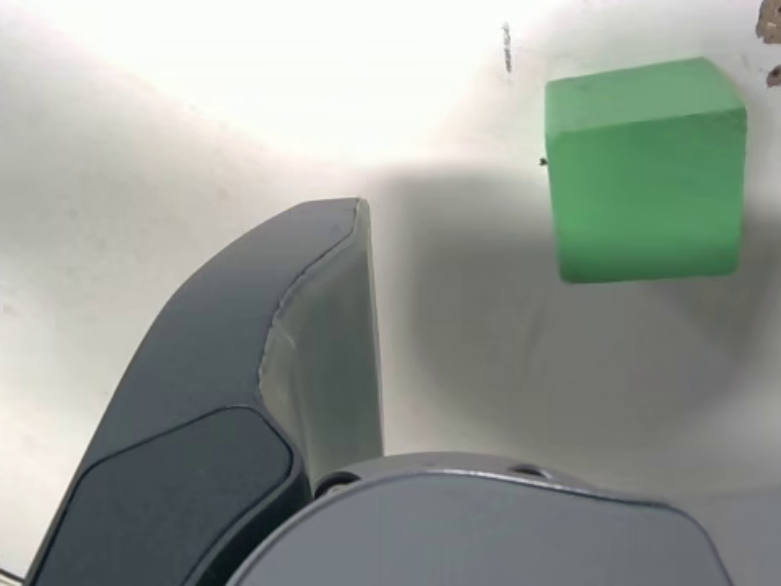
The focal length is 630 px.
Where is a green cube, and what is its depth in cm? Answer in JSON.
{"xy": [645, 141], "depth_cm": 13.4}
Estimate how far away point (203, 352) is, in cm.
8.4
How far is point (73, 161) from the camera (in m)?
0.223
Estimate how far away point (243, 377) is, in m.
0.079
